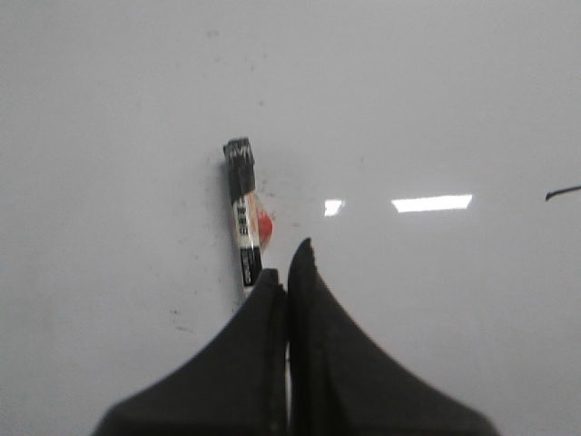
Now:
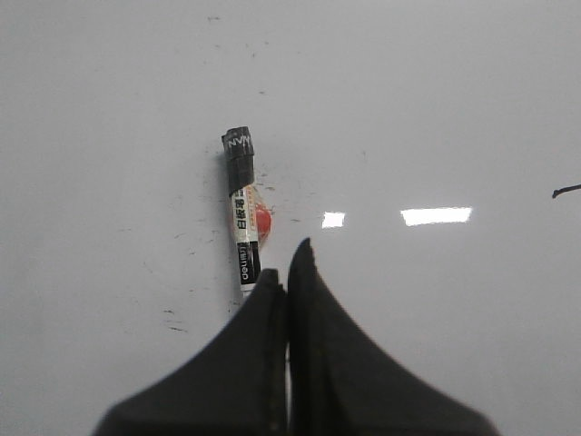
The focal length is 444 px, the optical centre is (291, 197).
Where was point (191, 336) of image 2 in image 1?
[197, 337]
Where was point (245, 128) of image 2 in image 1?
[246, 139]
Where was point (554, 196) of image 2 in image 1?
[547, 199]
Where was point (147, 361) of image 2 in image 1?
[156, 361]
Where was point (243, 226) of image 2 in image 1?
[245, 232]
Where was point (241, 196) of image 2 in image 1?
[242, 204]
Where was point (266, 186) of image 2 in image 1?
[267, 193]
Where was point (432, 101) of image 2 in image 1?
[427, 106]
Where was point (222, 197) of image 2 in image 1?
[224, 204]
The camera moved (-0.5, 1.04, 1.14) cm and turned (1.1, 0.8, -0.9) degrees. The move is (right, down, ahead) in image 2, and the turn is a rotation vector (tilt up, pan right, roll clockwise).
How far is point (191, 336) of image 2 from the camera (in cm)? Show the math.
In image 1: (197, 337)
Lens distortion: small
With the camera's turn undone = (197, 337) rotated by (-1.1, -0.8, 0.9) degrees = (188, 345)
Disparity in y = 345 - 336 = 9 px, too small to triangulate
Estimated depth: about 32.0 cm
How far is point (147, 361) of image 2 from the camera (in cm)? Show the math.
In image 1: (156, 361)
Lens distortion: small
With the camera's turn undone = (156, 361) rotated by (-1.1, -0.8, 0.9) degrees = (146, 369)
Disparity in y = 369 - 361 = 8 px, too small to triangulate
Estimated depth: about 31.8 cm
